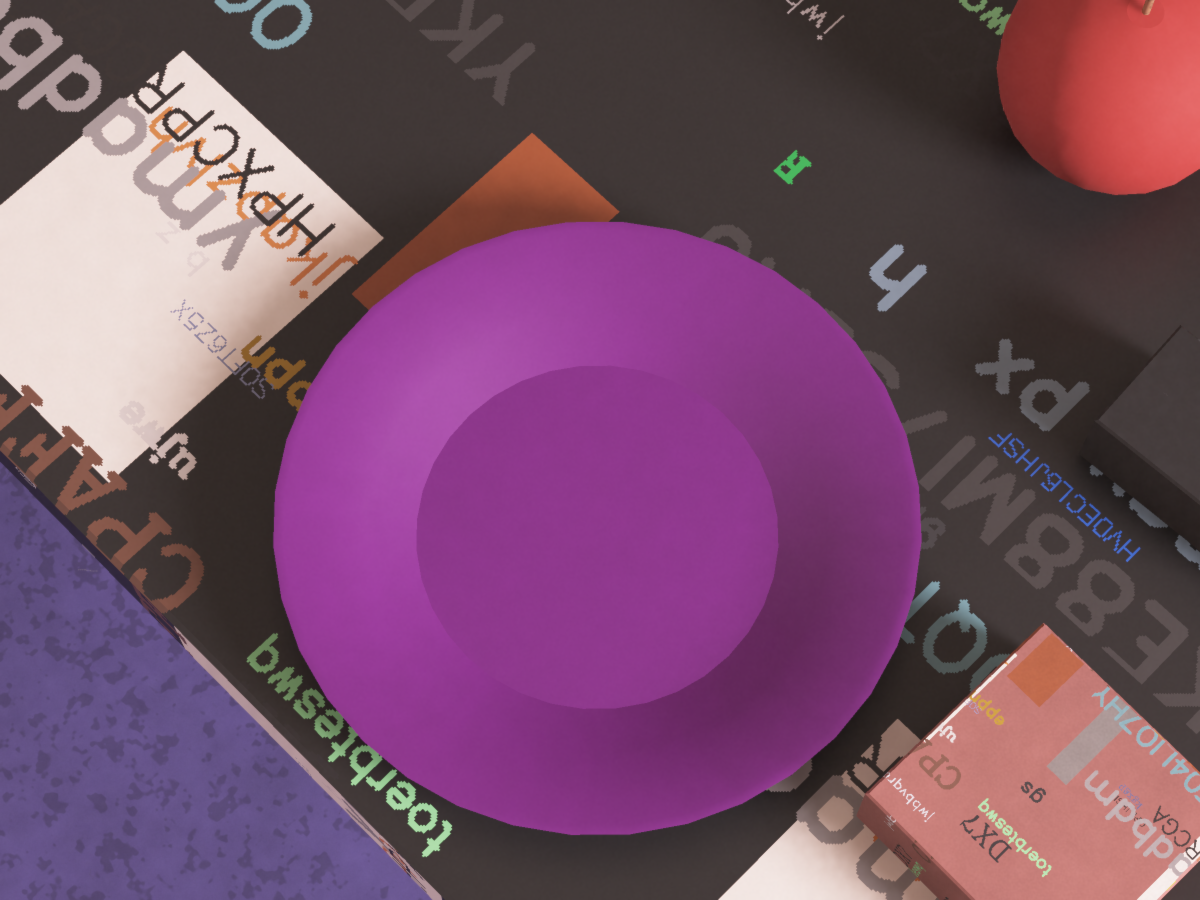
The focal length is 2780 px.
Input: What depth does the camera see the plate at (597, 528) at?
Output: 857mm
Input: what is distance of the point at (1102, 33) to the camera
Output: 841mm
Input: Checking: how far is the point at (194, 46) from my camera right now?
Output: 919mm
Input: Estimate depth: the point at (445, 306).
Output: 869mm
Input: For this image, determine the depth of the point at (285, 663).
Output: 846mm
